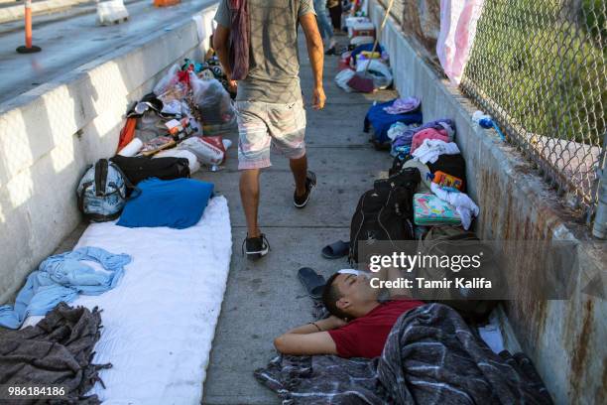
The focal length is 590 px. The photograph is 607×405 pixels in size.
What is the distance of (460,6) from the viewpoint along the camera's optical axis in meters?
4.72

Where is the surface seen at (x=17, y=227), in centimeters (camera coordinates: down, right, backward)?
(16, -185, -380)

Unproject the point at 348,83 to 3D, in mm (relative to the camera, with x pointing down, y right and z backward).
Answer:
(-1790, 682, -8898)

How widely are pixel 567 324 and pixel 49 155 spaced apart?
3.61 m

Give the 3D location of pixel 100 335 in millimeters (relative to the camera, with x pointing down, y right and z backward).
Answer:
(750, -1149, -3338)

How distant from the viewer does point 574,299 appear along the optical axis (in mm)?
2396

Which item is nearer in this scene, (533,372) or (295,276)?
(533,372)

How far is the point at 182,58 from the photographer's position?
27.7ft

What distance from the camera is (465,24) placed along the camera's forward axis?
477 cm

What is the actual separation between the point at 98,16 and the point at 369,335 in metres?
12.4

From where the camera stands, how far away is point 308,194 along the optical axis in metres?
5.02

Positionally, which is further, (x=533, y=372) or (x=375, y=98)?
(x=375, y=98)

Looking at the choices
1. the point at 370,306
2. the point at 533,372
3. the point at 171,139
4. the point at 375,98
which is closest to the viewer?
the point at 533,372

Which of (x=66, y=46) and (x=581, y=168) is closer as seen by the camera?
(x=581, y=168)

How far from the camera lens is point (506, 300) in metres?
3.26

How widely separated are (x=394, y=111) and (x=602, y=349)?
15.7ft

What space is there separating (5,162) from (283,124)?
1843mm

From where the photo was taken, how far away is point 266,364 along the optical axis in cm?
315

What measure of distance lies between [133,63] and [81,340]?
3.89 meters

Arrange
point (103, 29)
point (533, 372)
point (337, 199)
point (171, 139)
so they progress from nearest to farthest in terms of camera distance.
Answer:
1. point (533, 372)
2. point (337, 199)
3. point (171, 139)
4. point (103, 29)

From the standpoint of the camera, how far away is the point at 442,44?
5.04 m

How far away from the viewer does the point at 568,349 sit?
2.43 m

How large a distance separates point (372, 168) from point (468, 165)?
5.21ft
